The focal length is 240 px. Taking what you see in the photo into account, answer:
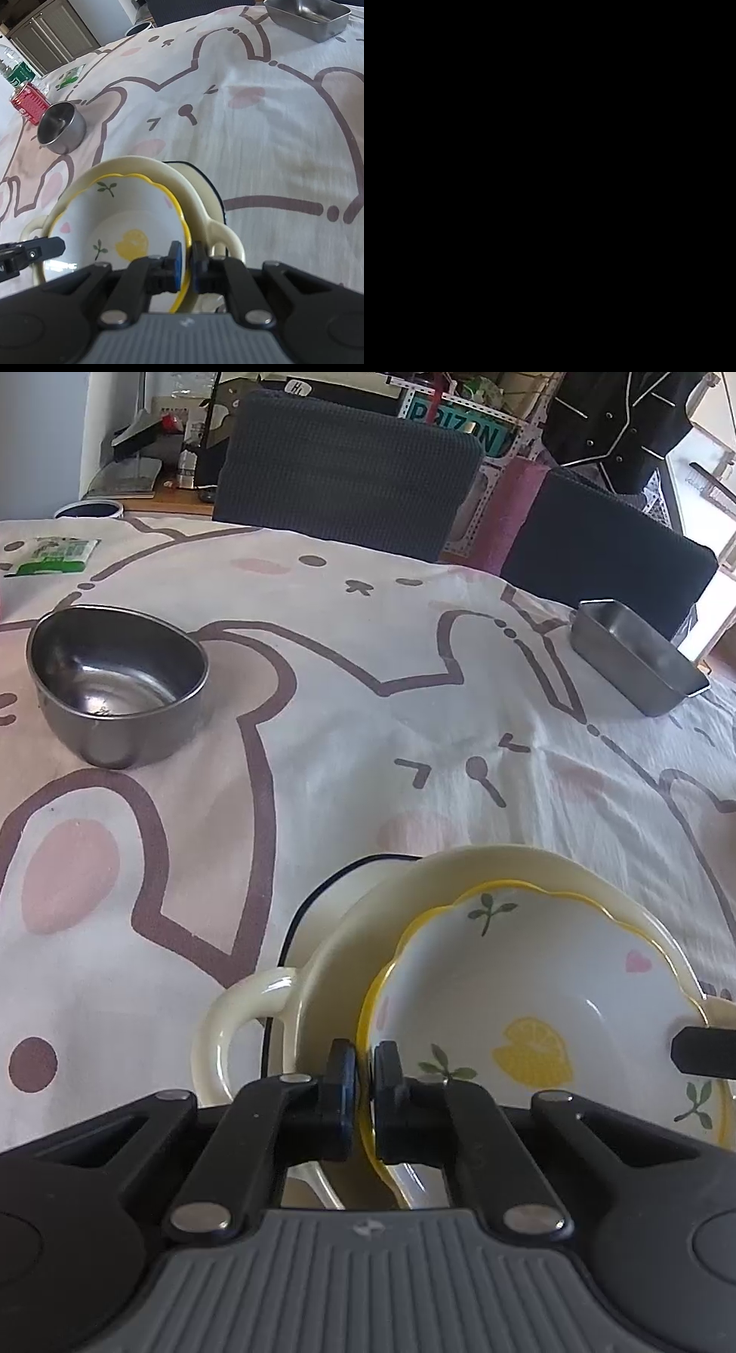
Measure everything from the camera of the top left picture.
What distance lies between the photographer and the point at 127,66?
1.421 ft

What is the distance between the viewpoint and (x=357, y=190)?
188mm

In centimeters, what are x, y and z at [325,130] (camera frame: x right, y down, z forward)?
(15.6, -5.7, 22.8)

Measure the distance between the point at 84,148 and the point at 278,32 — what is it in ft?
1.222

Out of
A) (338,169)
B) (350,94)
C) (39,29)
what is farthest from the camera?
(39,29)

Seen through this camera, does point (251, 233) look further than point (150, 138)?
No

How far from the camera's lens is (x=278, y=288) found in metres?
0.068

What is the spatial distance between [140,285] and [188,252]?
6.5cm

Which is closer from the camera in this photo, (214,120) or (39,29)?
(214,120)

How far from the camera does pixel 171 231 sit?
168mm

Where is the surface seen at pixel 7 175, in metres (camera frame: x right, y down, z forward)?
(-0.375, -0.018, 0.430)

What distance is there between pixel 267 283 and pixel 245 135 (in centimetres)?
20.9

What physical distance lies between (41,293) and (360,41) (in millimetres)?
471

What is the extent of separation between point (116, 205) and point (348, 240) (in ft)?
0.664

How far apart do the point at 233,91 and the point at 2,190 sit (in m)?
0.476

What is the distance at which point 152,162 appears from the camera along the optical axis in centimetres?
18.2

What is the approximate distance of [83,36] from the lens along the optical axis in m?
1.964

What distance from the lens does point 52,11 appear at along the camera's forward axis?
5.425 ft

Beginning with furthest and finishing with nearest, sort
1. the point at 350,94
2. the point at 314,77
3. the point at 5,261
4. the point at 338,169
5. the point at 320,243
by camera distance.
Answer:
the point at 314,77, the point at 350,94, the point at 338,169, the point at 320,243, the point at 5,261

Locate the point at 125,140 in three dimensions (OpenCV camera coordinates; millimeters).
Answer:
(-76, -57, 325)

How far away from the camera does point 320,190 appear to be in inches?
8.02

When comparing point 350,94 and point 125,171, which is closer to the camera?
point 125,171

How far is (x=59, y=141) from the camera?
1.093 feet
